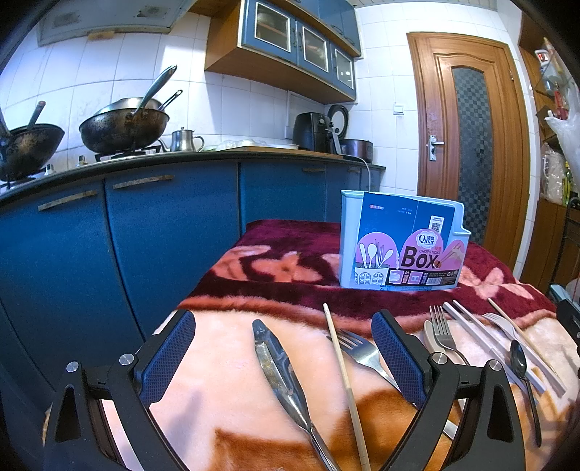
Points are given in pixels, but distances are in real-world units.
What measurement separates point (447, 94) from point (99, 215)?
1.870 metres

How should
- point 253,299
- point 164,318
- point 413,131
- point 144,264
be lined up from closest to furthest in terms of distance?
point 253,299 < point 144,264 < point 164,318 < point 413,131

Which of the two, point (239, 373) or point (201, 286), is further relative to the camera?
point (201, 286)

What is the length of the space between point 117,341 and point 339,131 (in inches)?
69.39

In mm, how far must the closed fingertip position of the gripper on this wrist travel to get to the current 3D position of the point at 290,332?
79

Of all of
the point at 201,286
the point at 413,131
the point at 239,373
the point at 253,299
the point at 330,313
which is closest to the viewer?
the point at 239,373

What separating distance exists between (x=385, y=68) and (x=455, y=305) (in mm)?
1800

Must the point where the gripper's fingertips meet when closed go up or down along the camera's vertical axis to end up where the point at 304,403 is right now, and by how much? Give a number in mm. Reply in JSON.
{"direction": "down", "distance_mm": 67}

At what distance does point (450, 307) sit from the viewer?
19.9 cm

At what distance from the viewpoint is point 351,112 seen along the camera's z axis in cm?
147.9

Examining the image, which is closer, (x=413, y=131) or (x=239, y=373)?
(x=239, y=373)

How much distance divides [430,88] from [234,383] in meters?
1.795

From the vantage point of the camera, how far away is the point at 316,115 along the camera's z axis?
1116 millimetres

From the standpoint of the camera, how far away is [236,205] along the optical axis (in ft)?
2.124

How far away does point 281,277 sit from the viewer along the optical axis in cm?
32.5

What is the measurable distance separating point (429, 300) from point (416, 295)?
0.063 ft

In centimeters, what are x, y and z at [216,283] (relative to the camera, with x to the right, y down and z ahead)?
(-8.8, 4.7, 27.9)

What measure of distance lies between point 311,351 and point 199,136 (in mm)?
1025

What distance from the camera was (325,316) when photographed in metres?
0.213

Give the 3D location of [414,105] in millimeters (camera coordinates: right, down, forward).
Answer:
(908, -999, 1144)

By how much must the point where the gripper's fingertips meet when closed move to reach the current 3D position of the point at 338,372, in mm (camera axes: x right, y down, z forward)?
(41, 61, 19)

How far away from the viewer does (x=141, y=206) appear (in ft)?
1.436

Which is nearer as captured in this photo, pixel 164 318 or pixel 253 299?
pixel 253 299

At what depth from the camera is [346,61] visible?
120.1cm

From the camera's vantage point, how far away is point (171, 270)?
0.535 metres

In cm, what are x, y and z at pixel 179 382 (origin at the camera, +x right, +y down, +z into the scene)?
(-8.1, 10.3, 13.4)

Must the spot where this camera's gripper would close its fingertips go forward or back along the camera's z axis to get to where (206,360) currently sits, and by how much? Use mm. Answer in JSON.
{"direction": "forward", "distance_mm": 29}
